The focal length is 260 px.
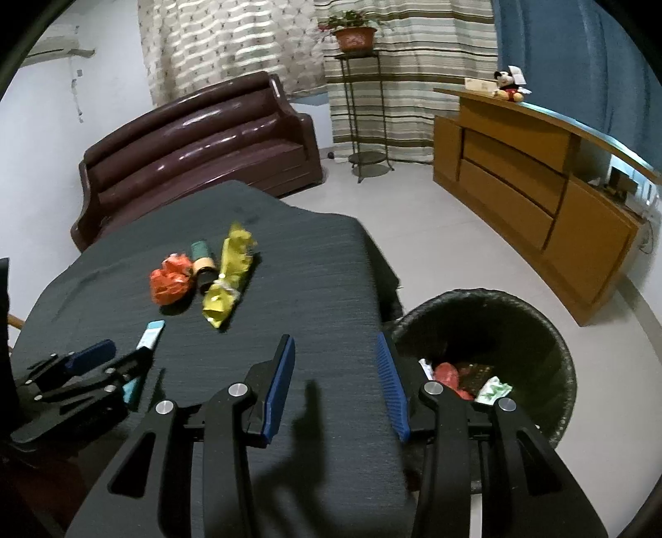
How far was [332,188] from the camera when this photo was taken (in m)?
1.69

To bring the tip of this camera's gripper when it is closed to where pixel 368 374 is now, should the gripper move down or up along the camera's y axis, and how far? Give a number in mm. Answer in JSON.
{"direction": "down", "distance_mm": 21}

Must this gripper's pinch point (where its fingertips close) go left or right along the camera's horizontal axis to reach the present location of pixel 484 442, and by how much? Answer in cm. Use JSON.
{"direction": "right", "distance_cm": 4.7}

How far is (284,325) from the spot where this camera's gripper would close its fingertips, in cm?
6.3

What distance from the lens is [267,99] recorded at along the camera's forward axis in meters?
1.66

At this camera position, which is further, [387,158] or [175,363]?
[387,158]

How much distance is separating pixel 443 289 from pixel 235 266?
0.89 m

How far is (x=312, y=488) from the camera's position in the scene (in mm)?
100

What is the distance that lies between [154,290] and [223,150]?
1911mm

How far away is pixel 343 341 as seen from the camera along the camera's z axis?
0.16 meters

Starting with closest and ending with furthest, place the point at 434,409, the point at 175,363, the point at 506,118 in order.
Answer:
the point at 434,409, the point at 175,363, the point at 506,118

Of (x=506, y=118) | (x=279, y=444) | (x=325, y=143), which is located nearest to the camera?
(x=279, y=444)

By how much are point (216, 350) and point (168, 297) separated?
75 millimetres

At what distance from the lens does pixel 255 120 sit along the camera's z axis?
1.72 meters

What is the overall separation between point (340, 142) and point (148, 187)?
1639 mm

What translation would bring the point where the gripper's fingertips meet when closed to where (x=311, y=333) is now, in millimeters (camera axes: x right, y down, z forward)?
(-17, 1, 42)

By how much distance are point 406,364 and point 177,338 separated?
0.18m

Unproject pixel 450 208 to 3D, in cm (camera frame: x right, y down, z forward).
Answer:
(67.2, -41.1, 134.0)

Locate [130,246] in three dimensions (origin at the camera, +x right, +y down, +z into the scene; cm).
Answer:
(-39.1, -6.3, 36.6)

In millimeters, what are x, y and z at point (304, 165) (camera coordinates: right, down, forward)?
(-215, -782, 1618)

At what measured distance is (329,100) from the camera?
1775 mm

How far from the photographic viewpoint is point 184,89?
1.45 meters

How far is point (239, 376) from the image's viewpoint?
152 millimetres

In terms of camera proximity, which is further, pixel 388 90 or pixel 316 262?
pixel 388 90

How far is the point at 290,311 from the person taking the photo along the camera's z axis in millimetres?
188

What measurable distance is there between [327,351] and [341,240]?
4.65 inches

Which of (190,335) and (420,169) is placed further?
(420,169)
